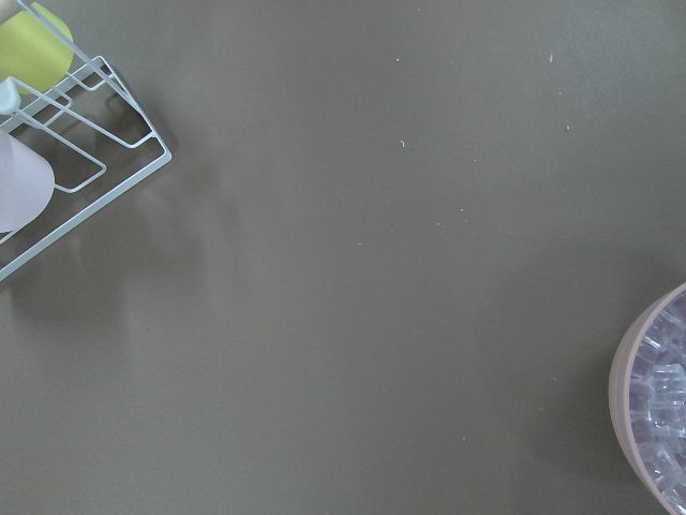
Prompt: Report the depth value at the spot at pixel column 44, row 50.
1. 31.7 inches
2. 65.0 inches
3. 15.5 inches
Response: 3. 15.5 inches

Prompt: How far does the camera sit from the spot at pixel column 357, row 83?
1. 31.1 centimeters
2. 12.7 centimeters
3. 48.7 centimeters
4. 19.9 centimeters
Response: 3. 48.7 centimeters

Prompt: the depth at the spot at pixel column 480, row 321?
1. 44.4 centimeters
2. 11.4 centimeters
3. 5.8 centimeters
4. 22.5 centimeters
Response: 1. 44.4 centimeters

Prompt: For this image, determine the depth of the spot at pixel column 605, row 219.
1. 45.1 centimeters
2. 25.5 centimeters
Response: 1. 45.1 centimeters

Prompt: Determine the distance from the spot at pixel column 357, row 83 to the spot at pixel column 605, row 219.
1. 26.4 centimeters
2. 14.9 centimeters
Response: 1. 26.4 centimeters

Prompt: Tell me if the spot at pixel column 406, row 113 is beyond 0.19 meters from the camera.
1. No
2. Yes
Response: 2. Yes

